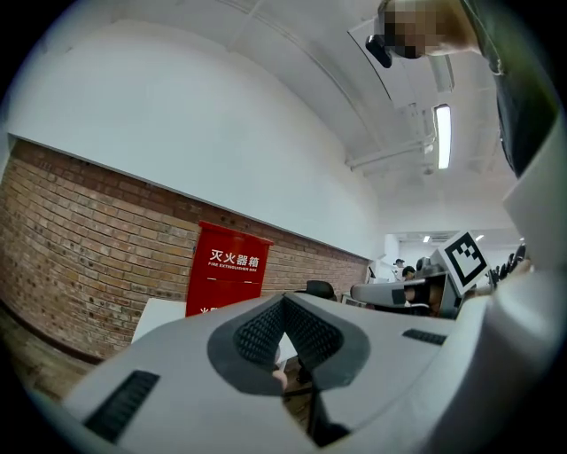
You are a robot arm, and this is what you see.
- camera to the red box near <223, 270> distance pls
Roughly is fine. Reply in plain English.
- The red box near <223, 270> appears at a camera distance of 20 in.
- Is it the spot at <236, 200> or the spot at <291, 207> that's closer to the camera? Reply in plain English.
- Of the spot at <236, 200> and the spot at <291, 207>, nearest the camera position is the spot at <236, 200>.
- Could you figure out which of the spot at <352, 156> and the spot at <306, 199> is farther away? Reply in plain English.
- Measured from the camera, the farther of the spot at <352, 156> and the spot at <306, 199> is the spot at <352, 156>.
- How far is the red box near <223, 270> from the spot at <291, 207>? Roughly is fine. Reply in plain English.
- The distance of the red box near <223, 270> from the spot at <291, 207> is about 32 in.
- Find the real distance, not the image one, between the spot at <236, 200> and the spot at <292, 302>. Roughly is fine. Reply in plain English.
- Measured in 3D, the distance from the spot at <236, 200> to the spot at <292, 302> is 34 in.
- Camera distance of the spot at <292, 302>? Roughly is fine. Reply in plain English.
- Along the camera's viewing axis, the spot at <292, 302> is 4 in out.
